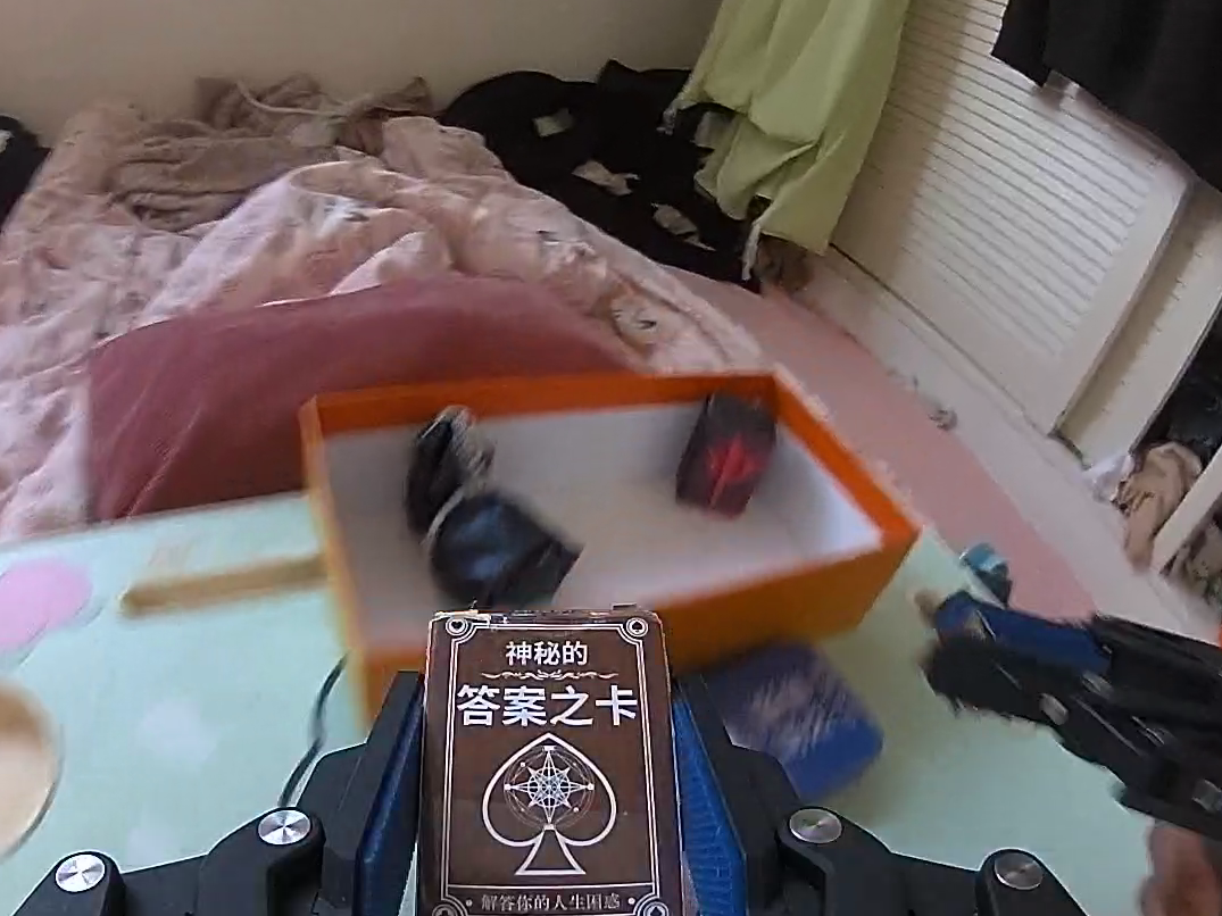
With a barrier placed midway between the brown card deck and the blue pack seen at [797, 712], which side of it in the image, left or right, would the arm reach to grab the blue pack seen at [797, 712]?
a: right
b: left
a
Wiping the photo from its left edge toward its right edge, which gets reached sooner, the black-and-blue pack seen at [490, 530] or the blue pack seen at [797, 712]?
a: the black-and-blue pack
b: the blue pack
a
If this photo were placed immediately to the right of another photo, would the orange box seen at [820, 586] be closer to the join than to this photo's outer edge?
a: yes
b: no
b
To crop this photo so the black-and-blue pack seen at [490, 530] stays in but the dark red-marked pack seen at [725, 452] is cut off, which side should I trim from, left or right?
a: left
b: right
b
